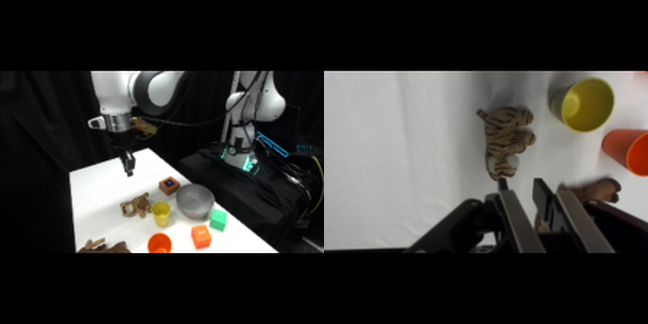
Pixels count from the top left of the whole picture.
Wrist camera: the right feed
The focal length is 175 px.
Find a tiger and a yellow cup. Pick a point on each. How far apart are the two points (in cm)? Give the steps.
Tiger: pixel (505, 140), depth: about 30.7 cm
Yellow cup: pixel (585, 104), depth: about 32.9 cm
Gap in the image plane: about 16.8 cm
Depth gap = 32.9 - 30.7 = 2.2 cm
Total distance = sqrt(gap in the image plane^2 + depth gap^2) = sqrt(16.8^2 + 2.2^2) = 16.9 cm
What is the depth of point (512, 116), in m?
0.279
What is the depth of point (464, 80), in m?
0.327
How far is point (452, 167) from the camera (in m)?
0.381
